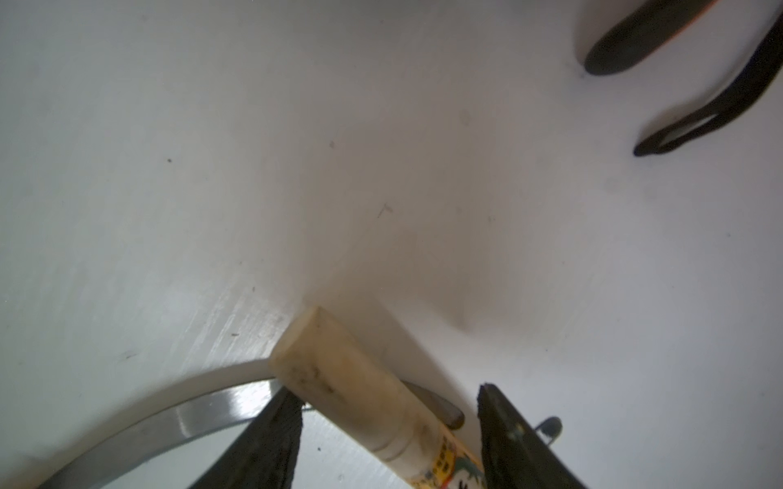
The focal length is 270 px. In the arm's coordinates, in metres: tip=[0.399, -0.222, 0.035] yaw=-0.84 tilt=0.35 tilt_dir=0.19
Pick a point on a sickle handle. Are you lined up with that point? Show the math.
Sickle handle: pixel (334, 364)
Going straight down, the gripper lands at: (390, 398)
Error right in the image ≈ -0.018 m
Error up in the image ≈ 0.020 m
Image right, in the arm's axes = (cos(yaw), sin(yaw)) = (cos(-0.84), sin(-0.84)) = (0.667, -0.745)
Image up, in the arm's axes = (-sin(yaw), cos(yaw)) = (0.745, 0.667)
Move = error right × image right + error up × image up = -0.018 × (0.667, -0.745) + 0.020 × (0.745, 0.667) = (0.003, 0.027) m
Goal = tip + move = (0.399, -0.222) + (0.003, 0.027) = (0.402, -0.195) m
Distance to move = √(0.003² + 0.027²) = 0.027 m
Lined up (within 0.02 m)? 0.027 ≥ 0.02, so no
